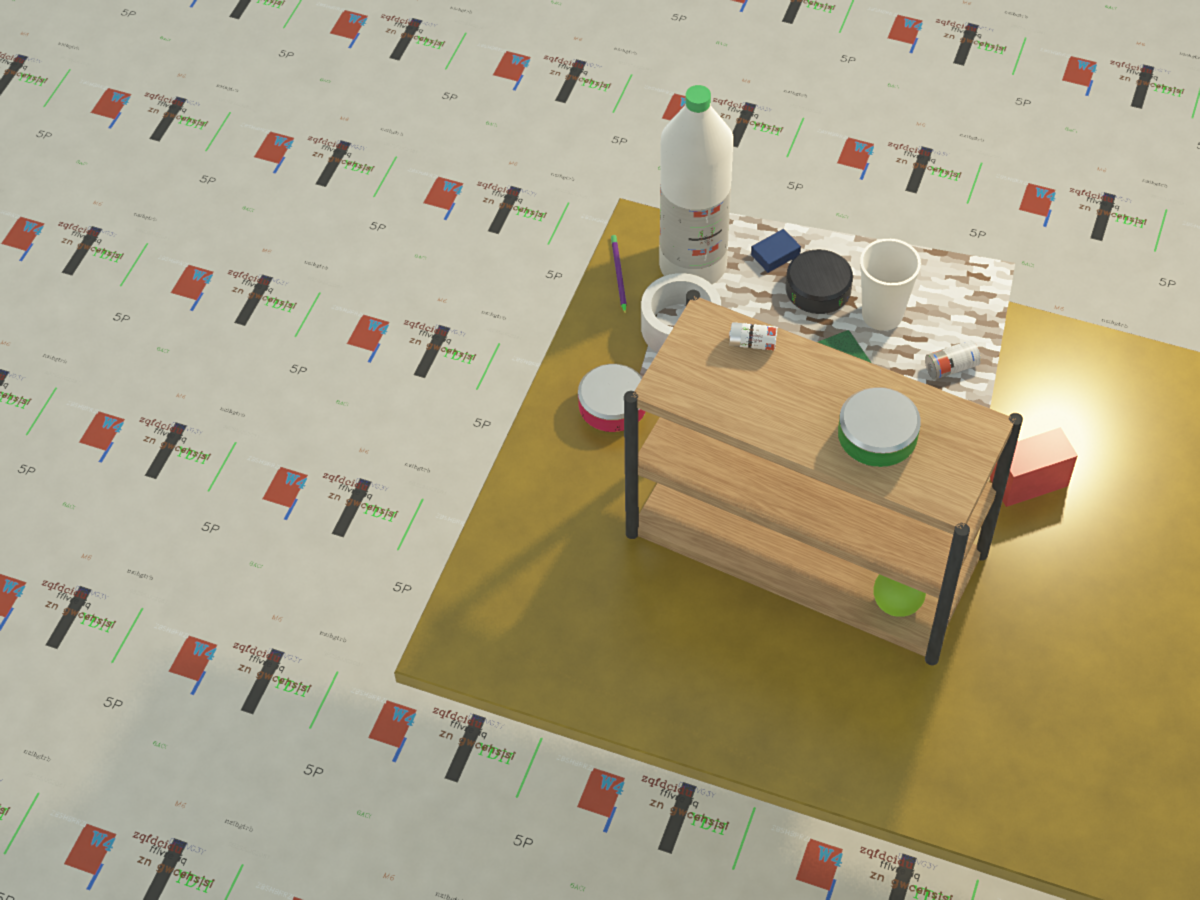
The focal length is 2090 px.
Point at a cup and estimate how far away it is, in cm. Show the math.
Location: (887, 282)
Edge pixels: (869, 325), (897, 240)
Span in the image = √((897 - 869)² + (325 - 240)²) = 89 px
Actual span ≈ 11.2 cm
Distance = focal length × actual span / span in the image = 2090 × 11.2 / 89 = 263.0 cm
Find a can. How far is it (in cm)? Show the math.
Location: (879, 427)
Edge pixels: (838, 427), (919, 427)
Span in the image = 919 - 838 = 81 px
Actual span ≈ 8.5 cm
Distance = focal length × actual span / span in the image = 2090 × 8.5 / 81 = 219.3 cm
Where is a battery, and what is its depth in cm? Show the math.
Location: (753, 336)
Edge pixels: (730, 333), (776, 338)
Span in the image = √((776 - 730)² + (338 - 333)²) = 46 px
Actual span ≈ 5.0 cm
Distance = focal length × actual span / span in the image = 2090 × 5.0 / 46 = 227.2 cm
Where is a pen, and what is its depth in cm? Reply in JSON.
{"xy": [618, 272], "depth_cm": 270.8}
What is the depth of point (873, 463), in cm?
219.4
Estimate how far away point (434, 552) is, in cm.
356.2
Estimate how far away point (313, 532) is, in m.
3.589
